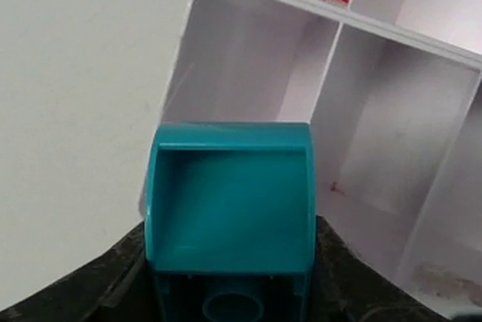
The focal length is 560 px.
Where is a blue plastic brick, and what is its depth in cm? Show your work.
Pixel: (230, 186)
Edges: (146, 239), (313, 239)
Span in pixels = 313 − 146 = 167 px
True span ≈ 3.3 cm
Distance from the camera = focal length × true span / span in pixels = 560 × 3.3 / 167 = 11.1 cm
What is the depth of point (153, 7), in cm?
34.7
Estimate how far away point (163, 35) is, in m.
0.347
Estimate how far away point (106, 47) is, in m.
0.363
